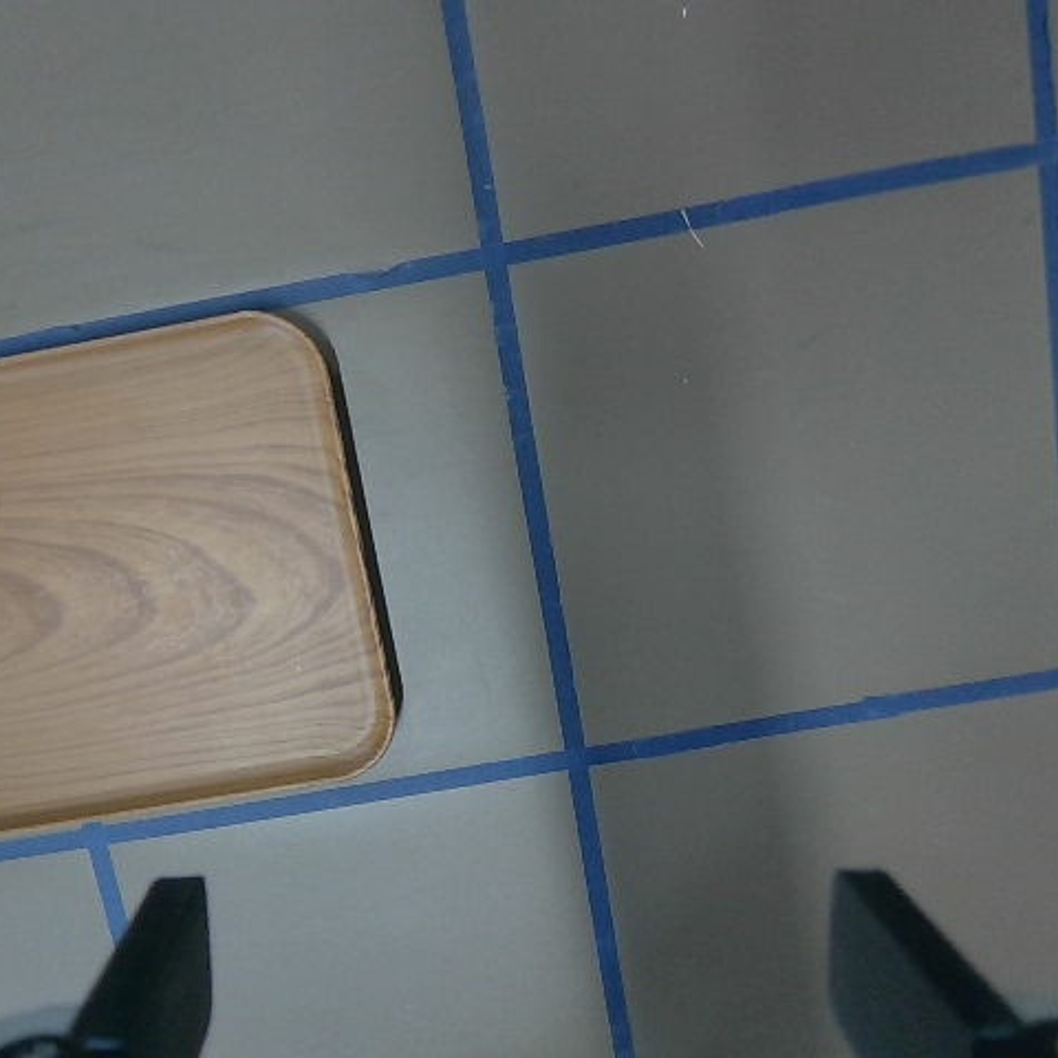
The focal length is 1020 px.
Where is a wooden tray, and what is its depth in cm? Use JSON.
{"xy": [47, 585], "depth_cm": 48.3}
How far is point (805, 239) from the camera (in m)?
0.45
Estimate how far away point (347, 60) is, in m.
0.44
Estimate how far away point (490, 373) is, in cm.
46.1
